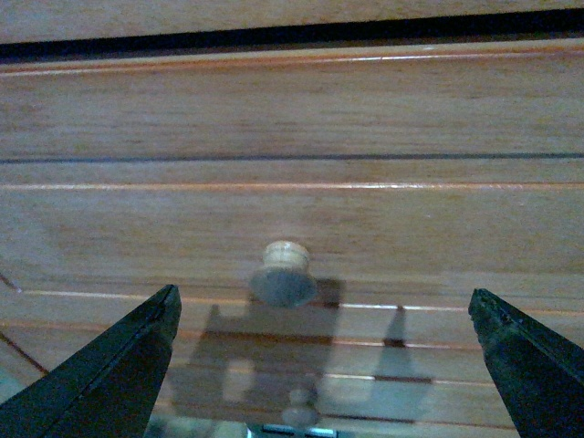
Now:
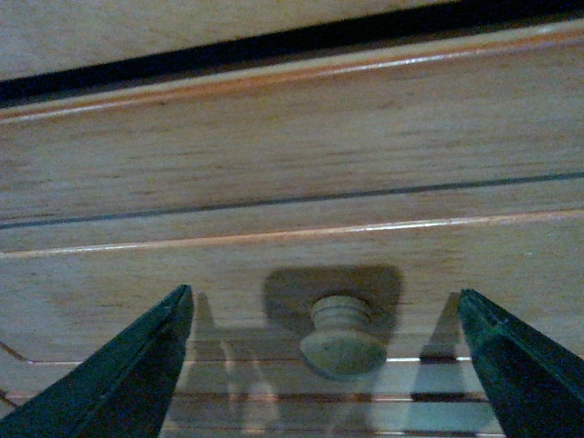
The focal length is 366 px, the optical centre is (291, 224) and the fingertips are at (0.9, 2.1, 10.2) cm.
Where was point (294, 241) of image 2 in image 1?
[250, 191]
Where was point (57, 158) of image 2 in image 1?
[66, 107]
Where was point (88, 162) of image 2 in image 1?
[92, 113]
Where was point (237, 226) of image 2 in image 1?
[206, 176]
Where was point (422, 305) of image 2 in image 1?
[350, 254]
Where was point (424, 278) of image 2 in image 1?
[351, 231]
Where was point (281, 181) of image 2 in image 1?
[242, 141]
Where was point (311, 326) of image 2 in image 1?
[261, 263]
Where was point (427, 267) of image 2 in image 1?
[353, 222]
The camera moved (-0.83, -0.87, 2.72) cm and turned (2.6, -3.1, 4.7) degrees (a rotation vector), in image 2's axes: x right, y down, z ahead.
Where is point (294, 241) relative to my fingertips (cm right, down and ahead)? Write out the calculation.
Same point in image 1: (250, 191)
Lens distortion: small
Without the rotation = (250, 191) rotated by (-2.6, 3.1, -4.7) degrees = (268, 210)
Shift in y = 210 - 241 = -31 px
Pixels from centre = 210 - 224 = -14 px
Depth = (focal length × move down - pixels from centre × move ahead) / shift = (366 × (-0.87) - (-14) × 2.72) / (-31) = (-318.42 - (-38.08)) / (-31) = -280.34 / (-31) = 9.0 cm
Right of the camera = (x - centre x) × depth / focal length = (294 - 291) × 9.0 / 366 = 0.1 cm
Down from the camera = (y - centre y) × depth / focal length = (241 - 224) × 9.0 / 366 = 0.4 cm
Offset = (right, down, depth) - fingertips = (0.1, 0.4, 9.0) - (0.9, 2.1, 10.2) = (-0.8, -1.7, -1.2) cm
Between the fingers? no
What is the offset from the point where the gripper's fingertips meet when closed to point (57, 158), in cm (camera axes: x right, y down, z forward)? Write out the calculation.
Same point in image 1: (66, 107)
Lens distortion: small
Without the rotation = (66, 107) rotated by (-2.6, 3.1, -4.7) degrees = (87, 145)
Shift in x = 87 - 57 = 30 px
Pixels from centre = 87 - 291 = -204 px
Depth = (focal length × move right - pixels from centre × move ahead) / shift = (366 × (-0.83) - (-204) × 2.72) / 30 = (-303.78 - (-554.88)) / 30 = 251.1 / 30 = 8.4 cm
Right of the camera = (x - centre x) × depth / focal length = (57 - 291) × 8.4 / 366 = -5.4 cm
Down from the camera = (y - centre y) × depth / focal length = (158 - 224) × 8.4 / 366 = -1.5 cm
Offset = (right, down, depth) - fingertips = (-5.4, -1.5, 8.4) - (0.9, 2.1, 10.2) = (-6.3, -3.6, -1.8) cm
Between the fingers? no
